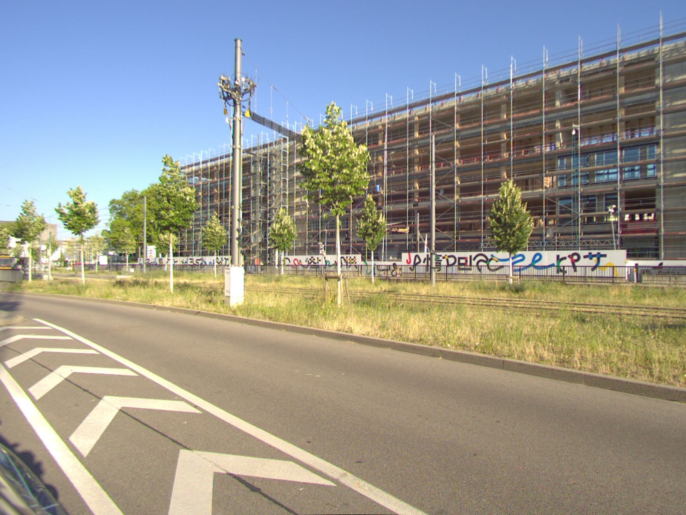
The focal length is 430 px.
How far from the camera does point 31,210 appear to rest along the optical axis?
3201cm

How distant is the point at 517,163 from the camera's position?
1729 inches

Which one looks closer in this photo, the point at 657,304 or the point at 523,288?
the point at 657,304

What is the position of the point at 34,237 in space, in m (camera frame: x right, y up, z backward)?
(-22.66, 1.40, -32.13)

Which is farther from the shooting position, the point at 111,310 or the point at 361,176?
the point at 111,310

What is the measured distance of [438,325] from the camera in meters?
9.25

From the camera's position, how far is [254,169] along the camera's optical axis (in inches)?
2851

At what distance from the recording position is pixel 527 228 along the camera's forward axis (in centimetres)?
2349

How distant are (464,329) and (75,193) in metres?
25.2

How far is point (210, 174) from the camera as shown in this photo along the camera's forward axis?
78.7 m

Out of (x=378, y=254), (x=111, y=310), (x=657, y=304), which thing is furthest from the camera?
(x=378, y=254)

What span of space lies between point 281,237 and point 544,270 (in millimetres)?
22349

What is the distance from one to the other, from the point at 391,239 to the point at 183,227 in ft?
122

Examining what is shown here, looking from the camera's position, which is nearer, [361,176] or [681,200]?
[361,176]

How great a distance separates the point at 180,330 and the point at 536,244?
39957mm

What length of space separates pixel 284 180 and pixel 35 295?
144ft

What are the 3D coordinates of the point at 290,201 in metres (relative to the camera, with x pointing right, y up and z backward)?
(-8.14, 8.46, -66.68)

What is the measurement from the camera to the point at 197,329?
382 inches

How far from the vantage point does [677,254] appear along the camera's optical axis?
35227 mm

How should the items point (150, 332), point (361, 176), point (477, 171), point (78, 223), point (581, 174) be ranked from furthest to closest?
point (477, 171), point (581, 174), point (78, 223), point (361, 176), point (150, 332)

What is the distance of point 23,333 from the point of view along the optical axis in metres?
9.76

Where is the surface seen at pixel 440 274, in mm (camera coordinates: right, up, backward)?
(9629, -1601, -41702)

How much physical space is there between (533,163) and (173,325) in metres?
42.2
